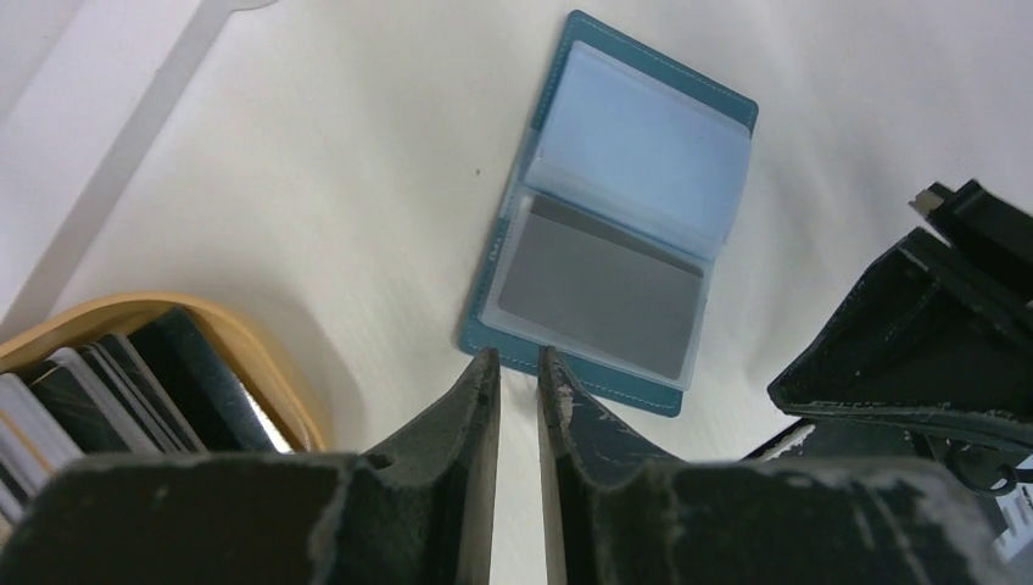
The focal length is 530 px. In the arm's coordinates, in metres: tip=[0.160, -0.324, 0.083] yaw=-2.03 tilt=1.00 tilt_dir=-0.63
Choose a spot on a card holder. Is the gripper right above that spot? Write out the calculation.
Card holder: pixel (632, 159)
Spot straight below the gripper: (474, 355)
Gap right in the picture ≈ 0.067 m
Gap up in the picture ≈ 0.085 m
Picture right, in the arm's axes = (cos(yaw), sin(yaw)) = (cos(-2.03), sin(-2.03)) = (-0.443, -0.896)
Picture up, in the arm's axes = (-sin(yaw), cos(yaw)) = (0.896, -0.443)
Move = gap right × picture right + gap up × picture up = 0.067 × (-0.443, -0.896) + 0.085 × (0.896, -0.443) = (0.046, -0.098) m
Goal = tip + move = (0.160, -0.324) + (0.046, -0.098) = (0.206, -0.422) m
Distance to move = √(0.046² + (-0.098)²) = 0.108 m
Lined up (within 0.02 m)? 0.108 ≥ 0.02, so no
